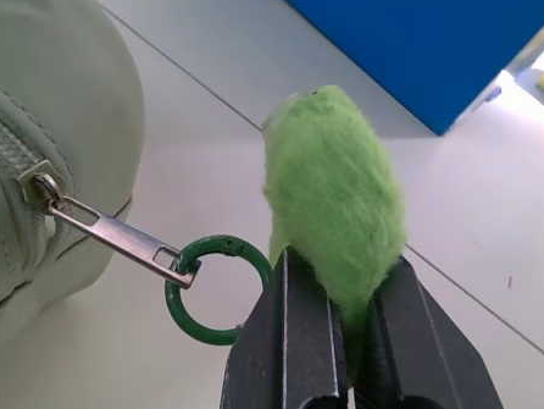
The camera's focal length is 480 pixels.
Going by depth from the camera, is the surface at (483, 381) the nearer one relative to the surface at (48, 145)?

yep

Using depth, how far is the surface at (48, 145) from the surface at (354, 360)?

8.5 centimetres

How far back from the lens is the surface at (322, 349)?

6.1 centimetres

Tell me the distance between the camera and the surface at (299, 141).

7.9 centimetres

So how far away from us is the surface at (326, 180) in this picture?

7.4 centimetres

